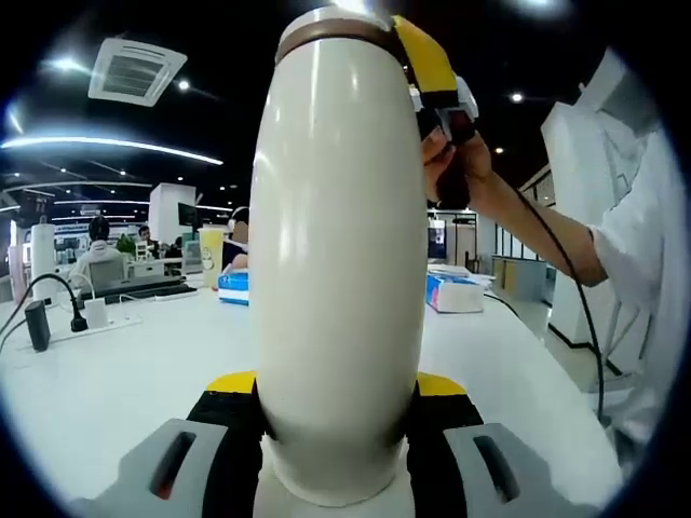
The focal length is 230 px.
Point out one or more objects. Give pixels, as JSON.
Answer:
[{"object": "white table", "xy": [130, 372]}, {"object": "water cup", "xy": [338, 270]}]

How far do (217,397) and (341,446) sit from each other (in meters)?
0.051

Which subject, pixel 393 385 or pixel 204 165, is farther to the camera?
pixel 204 165

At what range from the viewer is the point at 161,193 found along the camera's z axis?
12.452 feet

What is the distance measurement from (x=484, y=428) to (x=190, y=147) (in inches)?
184.40

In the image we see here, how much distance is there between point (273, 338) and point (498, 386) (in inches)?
7.80

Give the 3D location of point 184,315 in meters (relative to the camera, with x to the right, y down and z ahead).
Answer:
(-0.291, 0.084, 0.333)

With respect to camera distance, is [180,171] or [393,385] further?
[180,171]

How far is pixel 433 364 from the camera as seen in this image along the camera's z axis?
209 millimetres

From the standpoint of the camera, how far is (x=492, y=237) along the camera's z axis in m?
5.597

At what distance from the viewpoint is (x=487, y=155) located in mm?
173

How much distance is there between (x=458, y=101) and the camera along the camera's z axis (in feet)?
0.351

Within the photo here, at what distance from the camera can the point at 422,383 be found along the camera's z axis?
0.288ft

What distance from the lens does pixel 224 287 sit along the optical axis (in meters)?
0.446

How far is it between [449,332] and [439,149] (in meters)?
0.244

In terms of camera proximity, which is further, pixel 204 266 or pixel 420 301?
pixel 204 266

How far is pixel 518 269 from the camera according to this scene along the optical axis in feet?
11.990

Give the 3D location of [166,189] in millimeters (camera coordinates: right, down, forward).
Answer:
(-4186, -1874, 3920)
